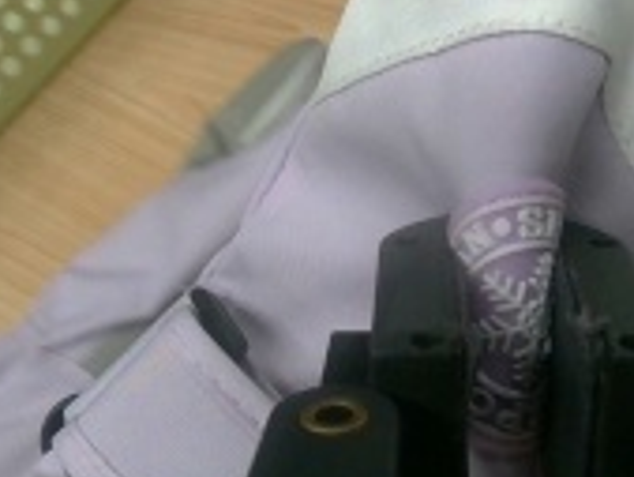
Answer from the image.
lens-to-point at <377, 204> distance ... 14 cm
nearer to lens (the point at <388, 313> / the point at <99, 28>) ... the point at <388, 313>
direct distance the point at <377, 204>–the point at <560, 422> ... 6 cm
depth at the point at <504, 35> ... 10 cm
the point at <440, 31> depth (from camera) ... 11 cm
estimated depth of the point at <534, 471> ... 9 cm
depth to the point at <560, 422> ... 8 cm
